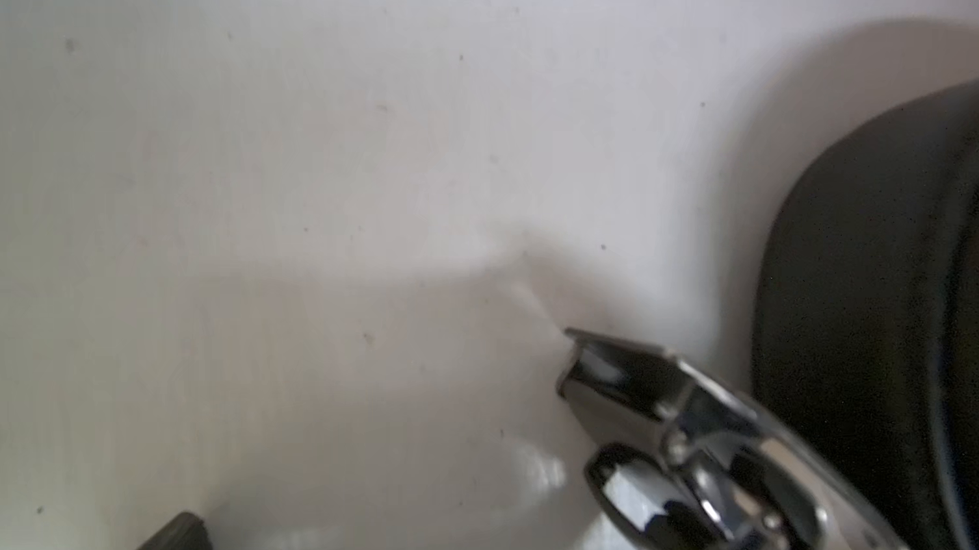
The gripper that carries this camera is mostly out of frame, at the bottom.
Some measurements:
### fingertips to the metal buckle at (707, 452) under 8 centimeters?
yes

